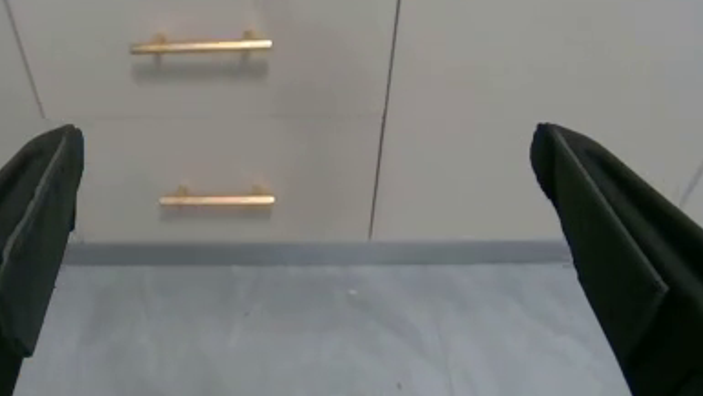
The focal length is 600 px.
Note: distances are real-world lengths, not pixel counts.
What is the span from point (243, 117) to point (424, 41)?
0.742 feet

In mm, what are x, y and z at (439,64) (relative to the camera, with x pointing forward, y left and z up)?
(691, -98, 152)

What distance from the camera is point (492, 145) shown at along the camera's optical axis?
794mm

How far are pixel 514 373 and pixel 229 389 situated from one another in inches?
15.23

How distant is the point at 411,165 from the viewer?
0.802 meters

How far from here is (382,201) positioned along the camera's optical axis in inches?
33.28

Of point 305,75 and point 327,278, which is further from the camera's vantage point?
point 327,278

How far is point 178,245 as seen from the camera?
2.908 ft

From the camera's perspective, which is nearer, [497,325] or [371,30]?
[371,30]

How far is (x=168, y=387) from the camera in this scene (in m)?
0.799

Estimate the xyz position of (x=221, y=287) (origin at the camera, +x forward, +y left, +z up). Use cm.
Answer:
(90.2, 19.8, -13.6)

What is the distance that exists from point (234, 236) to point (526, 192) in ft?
1.359

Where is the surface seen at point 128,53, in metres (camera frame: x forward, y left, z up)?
(0.621, 0.244, 0.158)

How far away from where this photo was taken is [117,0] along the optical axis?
576 mm

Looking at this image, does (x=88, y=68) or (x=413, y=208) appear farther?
(x=413, y=208)

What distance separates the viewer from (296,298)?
0.904m

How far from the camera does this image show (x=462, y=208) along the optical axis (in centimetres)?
88.0

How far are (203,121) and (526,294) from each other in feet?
1.811

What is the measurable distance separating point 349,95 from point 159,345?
0.445 meters

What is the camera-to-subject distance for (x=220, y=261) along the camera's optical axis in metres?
0.925

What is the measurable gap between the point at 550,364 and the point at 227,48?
2.019 feet
